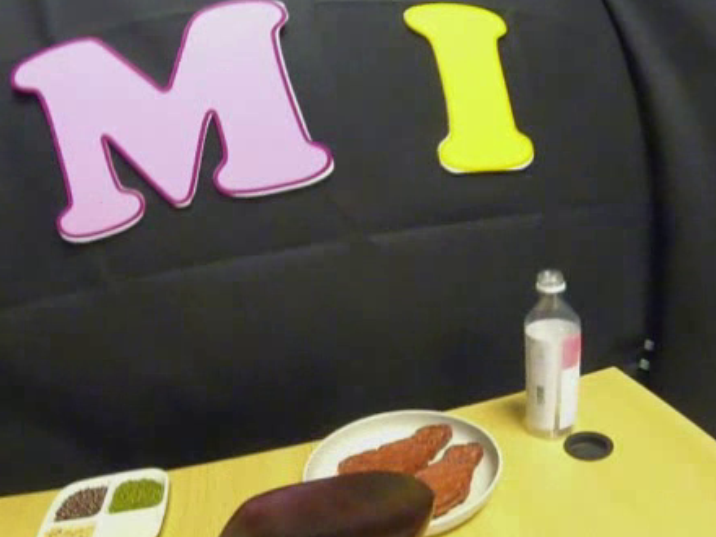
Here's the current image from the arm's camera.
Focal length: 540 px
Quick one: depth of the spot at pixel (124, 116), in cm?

roughly 57.6 cm

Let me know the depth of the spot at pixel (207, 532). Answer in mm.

roughly 431 mm

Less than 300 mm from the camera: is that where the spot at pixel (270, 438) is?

no

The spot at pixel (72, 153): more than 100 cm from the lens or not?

no

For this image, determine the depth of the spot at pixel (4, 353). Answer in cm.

roughly 55.8 cm

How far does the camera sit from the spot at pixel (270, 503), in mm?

roughly 69 mm

